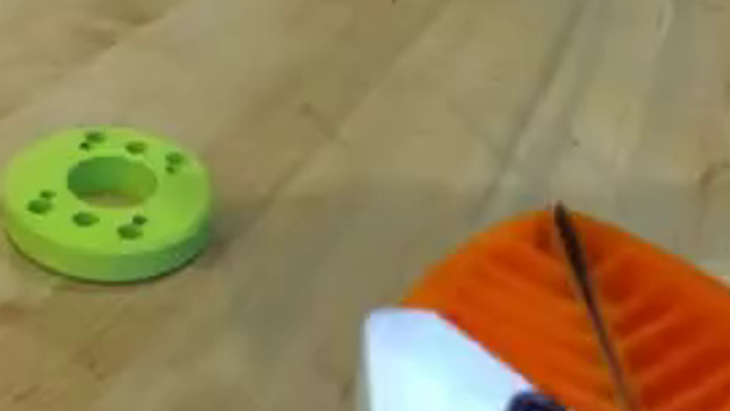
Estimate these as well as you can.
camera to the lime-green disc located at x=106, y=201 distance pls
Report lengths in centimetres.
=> 42.8
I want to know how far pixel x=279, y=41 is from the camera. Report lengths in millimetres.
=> 591
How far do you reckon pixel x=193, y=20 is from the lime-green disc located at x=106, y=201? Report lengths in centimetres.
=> 19.8
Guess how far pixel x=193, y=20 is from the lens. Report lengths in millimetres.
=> 591
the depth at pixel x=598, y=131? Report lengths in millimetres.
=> 581
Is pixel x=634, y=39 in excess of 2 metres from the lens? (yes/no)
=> no
